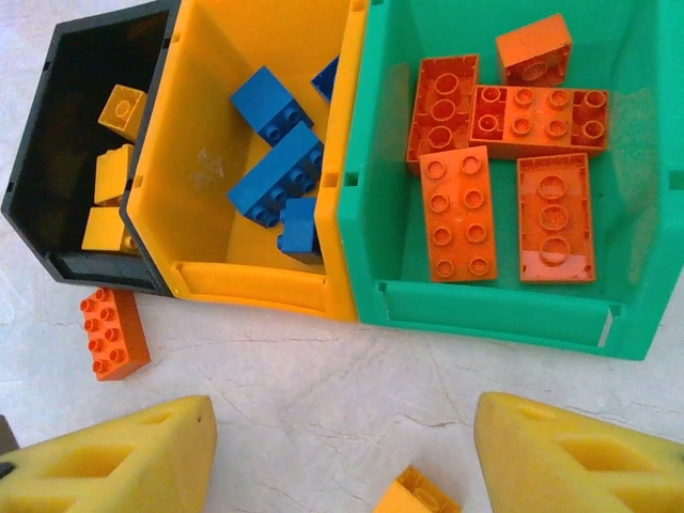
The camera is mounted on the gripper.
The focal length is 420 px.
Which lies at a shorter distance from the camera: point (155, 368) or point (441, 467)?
Point (441, 467)
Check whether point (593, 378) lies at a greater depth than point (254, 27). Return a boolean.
False
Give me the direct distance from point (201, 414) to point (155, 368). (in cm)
23.7 cm
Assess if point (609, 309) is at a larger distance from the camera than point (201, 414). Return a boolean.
True
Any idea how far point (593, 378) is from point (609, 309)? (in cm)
5.3 cm
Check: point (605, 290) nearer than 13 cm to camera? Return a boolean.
False
